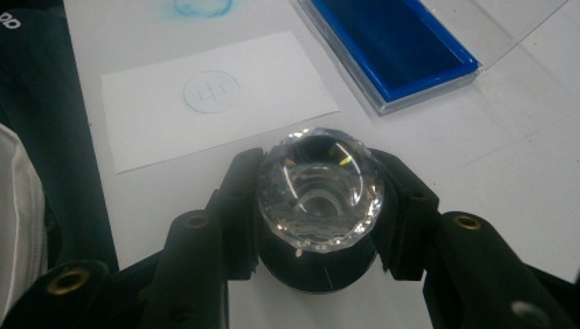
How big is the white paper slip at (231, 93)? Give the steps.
Real size ≈ 14.8 cm
Opposite edges: (107, 125), (315, 72)
Apparent size = √((315 - 107)² + (125 - 72)²) = 215 px
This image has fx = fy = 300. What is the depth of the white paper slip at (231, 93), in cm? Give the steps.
Depth = focal length · real size / apparent size = 300 · 14.8 / 215 = 20.7 cm
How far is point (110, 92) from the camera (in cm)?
20.4
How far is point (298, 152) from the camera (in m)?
0.09
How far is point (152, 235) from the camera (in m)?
0.16
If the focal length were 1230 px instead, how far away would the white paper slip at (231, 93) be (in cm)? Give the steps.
Depth = focal length · real size / apparent size = 1230 · 14.8 / 215 = 84.7 cm
